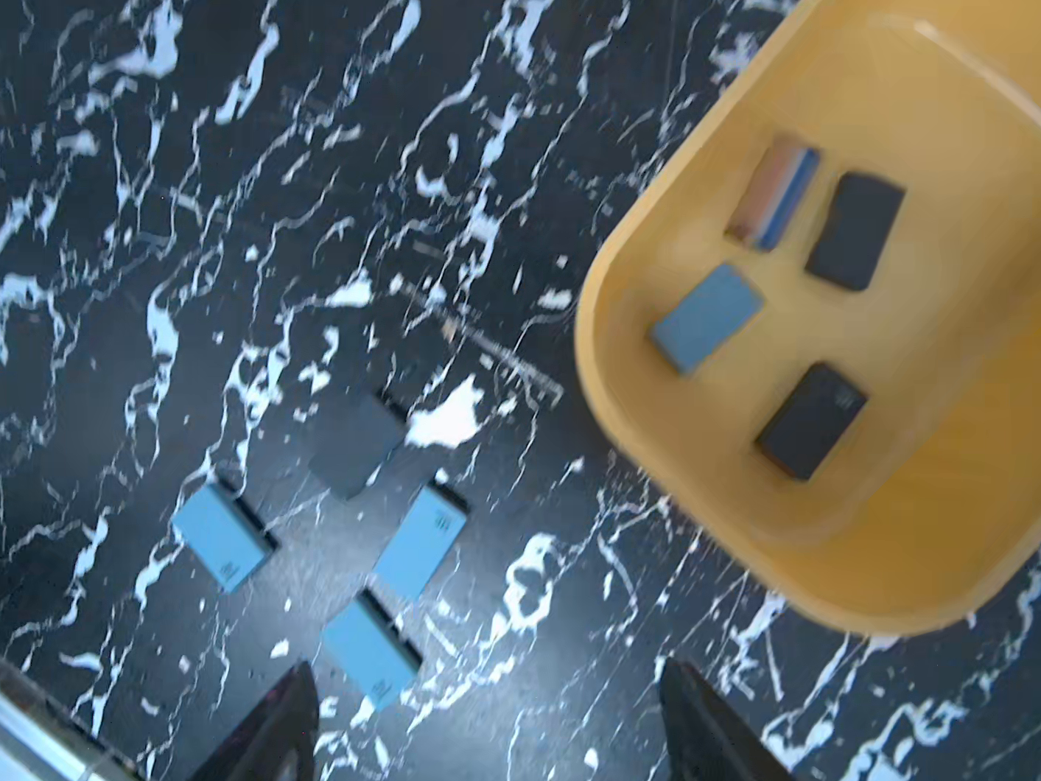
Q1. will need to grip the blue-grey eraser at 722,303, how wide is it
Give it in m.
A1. approx. 0.025 metres

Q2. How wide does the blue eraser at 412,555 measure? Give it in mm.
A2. approx. 24 millimetres

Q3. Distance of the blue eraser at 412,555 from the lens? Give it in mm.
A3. approx. 227 millimetres

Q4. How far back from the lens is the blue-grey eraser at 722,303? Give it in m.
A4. approx. 0.218 metres

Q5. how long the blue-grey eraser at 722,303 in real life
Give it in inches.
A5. approx. 1.8 inches

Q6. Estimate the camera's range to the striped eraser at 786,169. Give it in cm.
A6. approx. 21.4 centimetres

